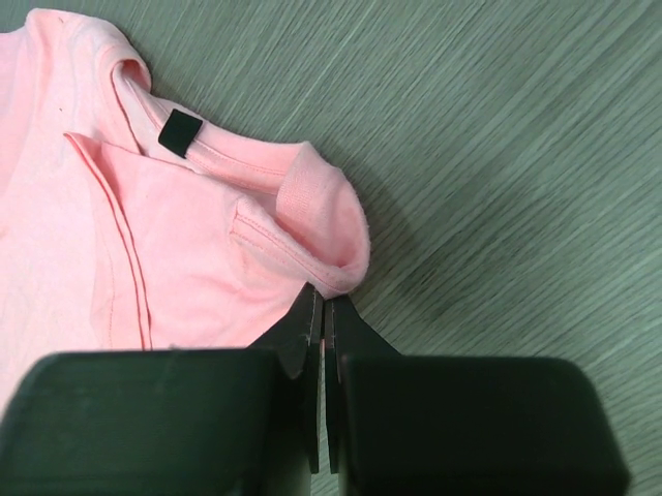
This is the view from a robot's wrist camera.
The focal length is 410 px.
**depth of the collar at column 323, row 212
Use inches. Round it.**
about 6 in

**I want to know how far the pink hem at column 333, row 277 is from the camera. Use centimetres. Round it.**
about 14 cm

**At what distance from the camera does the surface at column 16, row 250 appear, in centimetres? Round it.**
about 31 cm

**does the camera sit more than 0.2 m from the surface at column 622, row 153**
no

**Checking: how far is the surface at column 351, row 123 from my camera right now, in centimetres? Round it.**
about 17 cm

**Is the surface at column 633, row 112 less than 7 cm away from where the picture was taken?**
no

